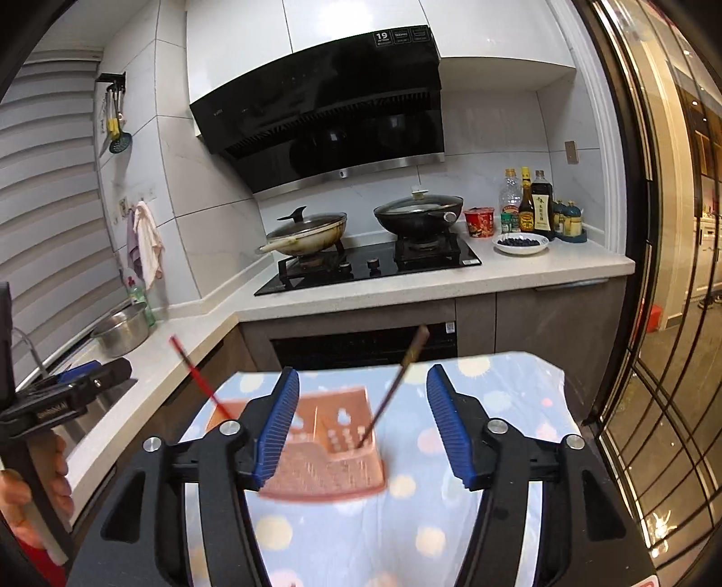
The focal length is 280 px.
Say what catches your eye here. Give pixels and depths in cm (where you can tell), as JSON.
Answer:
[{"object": "brown chopstick", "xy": [392, 389]}, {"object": "plate", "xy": [521, 243], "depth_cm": 81.1}, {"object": "glass door", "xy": [678, 317]}]

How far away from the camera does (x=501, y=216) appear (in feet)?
3.277

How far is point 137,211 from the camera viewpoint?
707 mm

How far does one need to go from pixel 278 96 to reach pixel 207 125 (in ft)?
1.011

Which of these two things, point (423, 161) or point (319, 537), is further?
point (423, 161)

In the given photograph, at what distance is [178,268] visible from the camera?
823 millimetres

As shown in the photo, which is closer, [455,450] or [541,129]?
[455,450]

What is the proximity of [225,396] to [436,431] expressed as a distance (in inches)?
16.98

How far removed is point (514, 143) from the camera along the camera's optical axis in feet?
3.195

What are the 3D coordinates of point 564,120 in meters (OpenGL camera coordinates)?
(0.810, 0.739, -0.719)

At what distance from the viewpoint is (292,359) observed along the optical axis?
0.913m

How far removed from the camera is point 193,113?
0.733 meters

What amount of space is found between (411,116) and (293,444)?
3.537ft

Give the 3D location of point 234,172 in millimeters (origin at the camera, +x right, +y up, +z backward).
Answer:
(-584, 598, -1081)

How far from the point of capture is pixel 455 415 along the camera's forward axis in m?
0.082

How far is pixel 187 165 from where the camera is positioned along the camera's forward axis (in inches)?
30.94

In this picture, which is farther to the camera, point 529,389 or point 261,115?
point 261,115

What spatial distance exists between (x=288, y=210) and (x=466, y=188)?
840 mm
